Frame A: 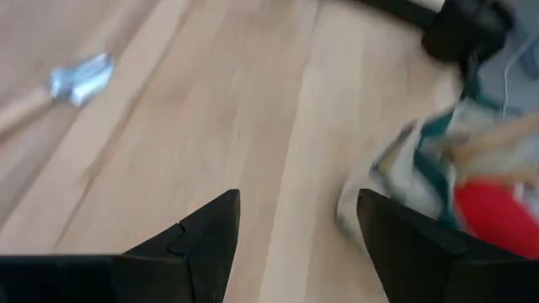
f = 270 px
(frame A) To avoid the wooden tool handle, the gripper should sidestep right.
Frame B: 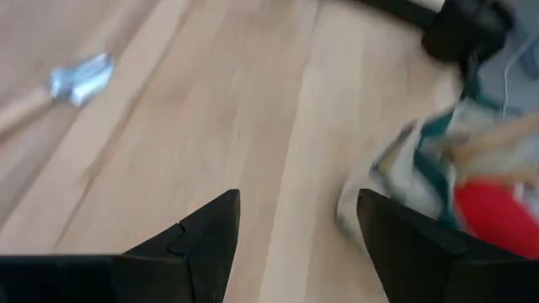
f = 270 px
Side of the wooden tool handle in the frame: left.
